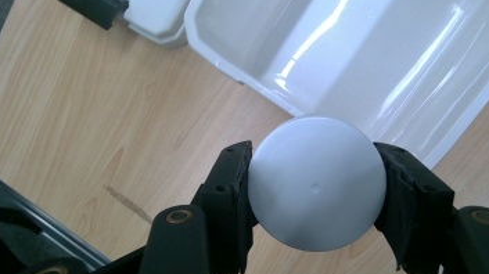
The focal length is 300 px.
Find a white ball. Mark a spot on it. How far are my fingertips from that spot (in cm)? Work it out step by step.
Where the fingertips would meet: at (308, 181), depth ≈ 11.4 cm
White ball: at (316, 172), depth ≈ 9.2 cm
Ahead = object depth − fingertip depth = 9.2 − 11.4 = -2.2 cm
Right of the fingertips ≈ 0.1 cm
Down from the fingertips ≈ -0.4 cm
Total distance = √(ahead² + right² + down²) = √((-2.2)² + 0.1² + (-0.4)²) = 2.2 cm
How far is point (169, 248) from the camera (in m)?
0.062
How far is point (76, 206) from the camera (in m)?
0.356
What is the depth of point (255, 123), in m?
0.314
